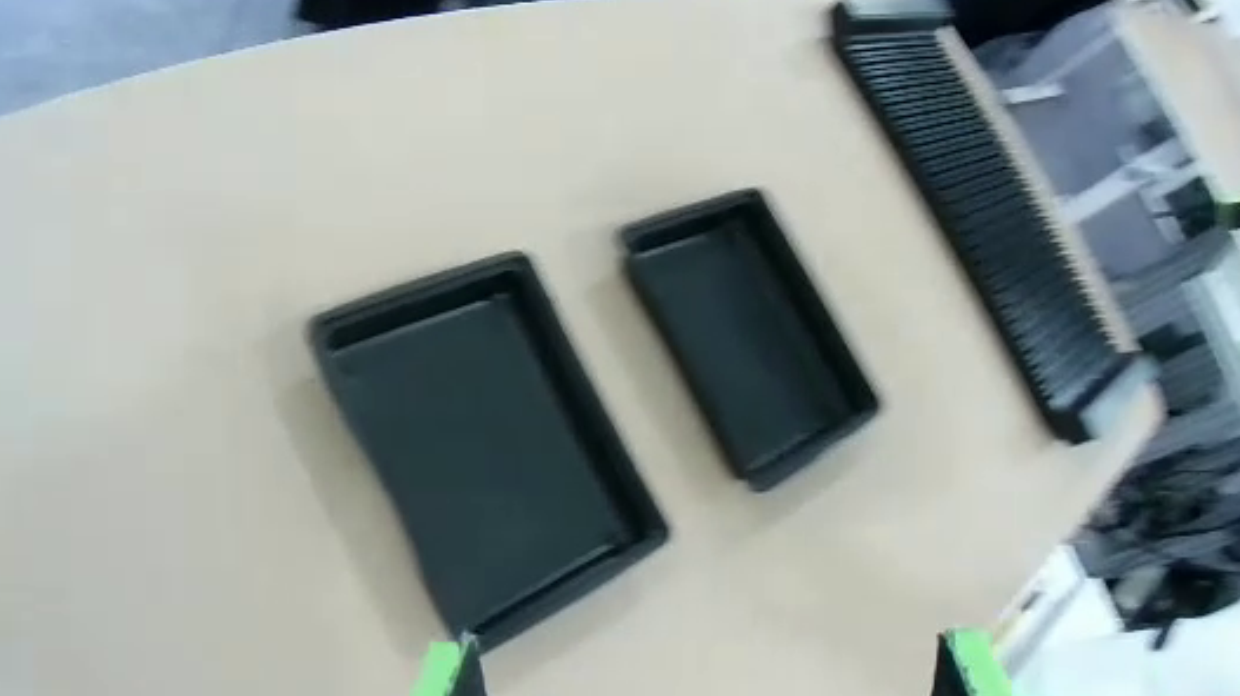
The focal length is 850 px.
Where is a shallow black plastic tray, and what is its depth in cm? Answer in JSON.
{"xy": [775, 379], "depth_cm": 59.1}
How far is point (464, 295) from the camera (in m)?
0.467
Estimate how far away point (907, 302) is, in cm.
70.4
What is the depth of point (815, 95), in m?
0.736
